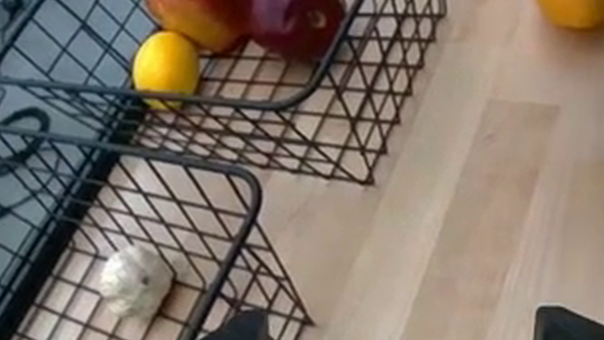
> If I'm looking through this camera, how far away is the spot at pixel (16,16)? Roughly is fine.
Around 271 cm.
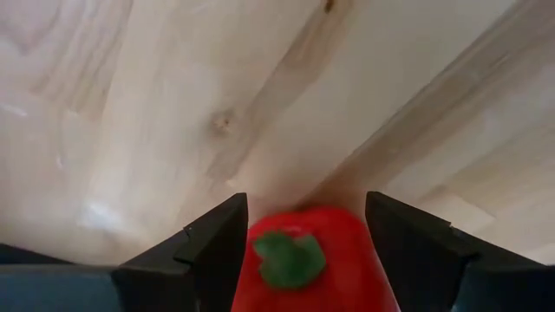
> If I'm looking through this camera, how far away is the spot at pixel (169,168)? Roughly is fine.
Around 13 cm.
